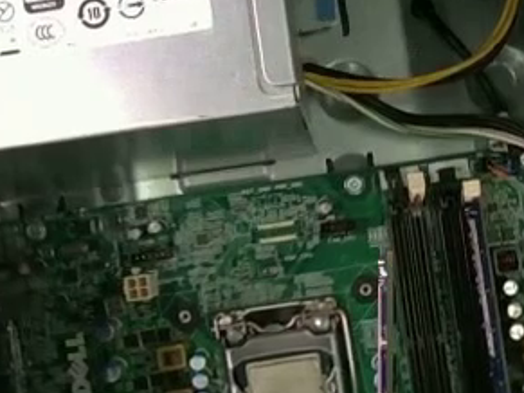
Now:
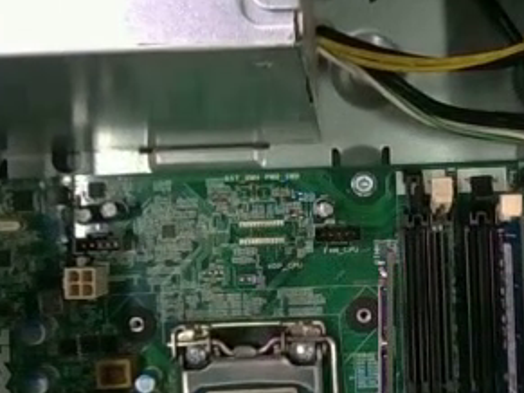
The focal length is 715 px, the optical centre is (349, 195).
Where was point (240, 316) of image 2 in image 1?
[267, 300]
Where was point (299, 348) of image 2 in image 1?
[317, 321]
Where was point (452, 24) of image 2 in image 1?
[412, 45]
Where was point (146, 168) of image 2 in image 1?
[178, 190]
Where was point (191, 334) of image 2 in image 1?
[229, 319]
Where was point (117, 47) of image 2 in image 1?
[185, 120]
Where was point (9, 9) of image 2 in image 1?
[115, 103]
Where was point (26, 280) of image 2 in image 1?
[91, 291]
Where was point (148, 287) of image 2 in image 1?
[191, 286]
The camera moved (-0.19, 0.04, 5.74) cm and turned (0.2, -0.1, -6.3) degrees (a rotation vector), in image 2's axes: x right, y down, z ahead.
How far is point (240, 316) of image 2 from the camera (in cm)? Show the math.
Match in image 1: (267, 300)
Lens distortion: small
Without the rotation = (267, 300) rotated by (-0.2, 0.1, 6.3) degrees = (257, 293)
Parallax in y = 293 - 316 = -23 px
Pixels from centre = 293 - 195 = 98 px
Depth = (focal length * move down - pixels from centre * move ahead) / parallax = (715 * 0.04 - 98 * 5.74) / (-23) = (28.6 - 562.52) / (-23) = -533.92 / (-23) = 23.2 cm
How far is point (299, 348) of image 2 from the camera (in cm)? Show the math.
Match in image 1: (317, 321)
Lens distortion: small
Without the rotation = (317, 321) rotated by (-0.2, 0.1, 6.3) degrees = (304, 319)
Parallax in y = 319 - 348 = -29 px
Pixels from centre = 319 - 195 = 124 px
Depth = (focal length * move down - pixels from centre * move ahead) / parallax = (715 * 0.04 - 124 * 5.74) / (-29) = (28.6 - 711.76) / (-29) = -683.16 / (-29) = 23.6 cm
